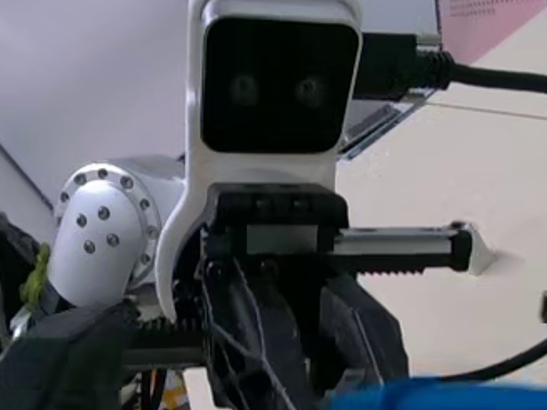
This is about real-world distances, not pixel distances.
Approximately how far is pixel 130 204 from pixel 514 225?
0.905ft

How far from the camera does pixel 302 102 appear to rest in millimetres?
184

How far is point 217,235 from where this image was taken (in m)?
0.178

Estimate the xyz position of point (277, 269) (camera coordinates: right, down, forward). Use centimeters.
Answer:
(0.1, 1.8, 18.0)

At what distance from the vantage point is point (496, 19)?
968 millimetres

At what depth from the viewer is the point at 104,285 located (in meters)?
0.292

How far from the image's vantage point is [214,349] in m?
0.172

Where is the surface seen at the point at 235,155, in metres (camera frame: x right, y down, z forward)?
(-0.011, -0.014, 0.193)

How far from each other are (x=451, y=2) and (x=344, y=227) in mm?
993

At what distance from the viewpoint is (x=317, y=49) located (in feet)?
0.572

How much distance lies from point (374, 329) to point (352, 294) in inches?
0.80

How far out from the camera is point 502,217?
458mm

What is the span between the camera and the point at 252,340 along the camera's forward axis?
14.6 centimetres

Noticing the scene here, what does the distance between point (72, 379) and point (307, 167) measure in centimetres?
13.3

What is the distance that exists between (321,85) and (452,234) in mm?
64

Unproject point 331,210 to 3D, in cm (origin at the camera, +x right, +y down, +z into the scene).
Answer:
(1.6, 0.2, 18.1)

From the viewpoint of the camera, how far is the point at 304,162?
0.197 m

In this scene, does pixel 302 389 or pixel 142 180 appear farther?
pixel 142 180

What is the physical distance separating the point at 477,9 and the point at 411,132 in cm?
40.3
